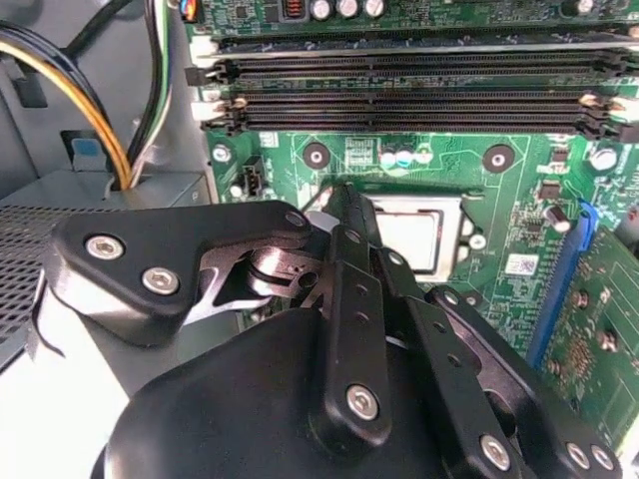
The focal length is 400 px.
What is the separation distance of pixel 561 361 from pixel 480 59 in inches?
5.31

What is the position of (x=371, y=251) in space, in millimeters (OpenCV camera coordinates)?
(18, 5, 133)

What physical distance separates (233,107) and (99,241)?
9.7 cm

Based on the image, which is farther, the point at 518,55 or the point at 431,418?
the point at 518,55

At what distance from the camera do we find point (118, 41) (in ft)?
0.561

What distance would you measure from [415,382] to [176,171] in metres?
0.160

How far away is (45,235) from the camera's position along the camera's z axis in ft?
0.504

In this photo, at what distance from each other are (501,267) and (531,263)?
13 millimetres

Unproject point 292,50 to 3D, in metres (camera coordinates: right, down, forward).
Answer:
(-0.008, -0.058, 0.123)

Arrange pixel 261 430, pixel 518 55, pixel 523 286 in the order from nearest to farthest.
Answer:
1. pixel 261 430
2. pixel 518 55
3. pixel 523 286

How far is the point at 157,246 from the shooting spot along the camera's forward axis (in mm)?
80

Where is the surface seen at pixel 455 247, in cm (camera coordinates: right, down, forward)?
(6.3, 0.5, 18.1)

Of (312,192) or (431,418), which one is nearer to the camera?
(431,418)

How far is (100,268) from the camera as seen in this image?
0.069 meters

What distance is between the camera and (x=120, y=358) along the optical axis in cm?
6.8

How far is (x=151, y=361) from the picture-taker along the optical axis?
0.071 metres

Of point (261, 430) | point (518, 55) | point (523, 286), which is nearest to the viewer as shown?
point (261, 430)

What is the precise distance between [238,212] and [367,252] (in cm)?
4.1

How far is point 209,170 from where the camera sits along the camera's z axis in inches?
7.71

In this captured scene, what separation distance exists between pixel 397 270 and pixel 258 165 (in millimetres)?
83

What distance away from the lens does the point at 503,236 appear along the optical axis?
0.584 ft

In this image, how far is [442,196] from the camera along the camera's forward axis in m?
0.169

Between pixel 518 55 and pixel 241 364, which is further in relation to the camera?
pixel 518 55
